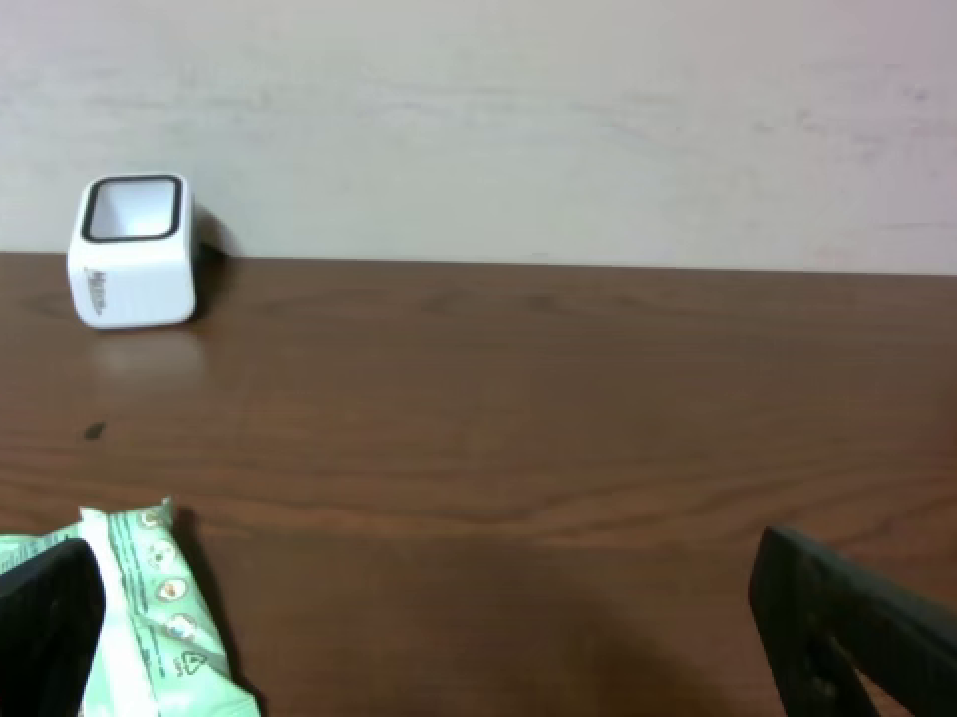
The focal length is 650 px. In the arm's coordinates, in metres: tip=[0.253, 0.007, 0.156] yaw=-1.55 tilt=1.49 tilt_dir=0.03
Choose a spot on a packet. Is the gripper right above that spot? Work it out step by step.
Packet: pixel (162, 668)
Going straight down, the gripper lands: below the image
Gap right in the image ≈ -0.092 m
Gap up in the image ≈ 0.081 m
Image right, in the arm's axes = (cos(yaw), sin(yaw)) = (cos(-1.55), sin(-1.55)) = (0.021, -1.000)
Image up, in the arm's axes = (-sin(yaw), cos(yaw)) = (1.000, 0.021)
Move = gap right × image right + gap up × image up = -0.092 × (0.021, -1.000) + 0.081 × (1.000, 0.021) = (0.079, 0.094) m
New position = tip + move = (0.253, 0.007) + (0.079, 0.094) = (0.332, 0.101) m
Length of the move = √(0.079² + 0.094²) = 0.123 m
Lined up (within 0.02 m)? 0.123 ≥ 0.02, so no
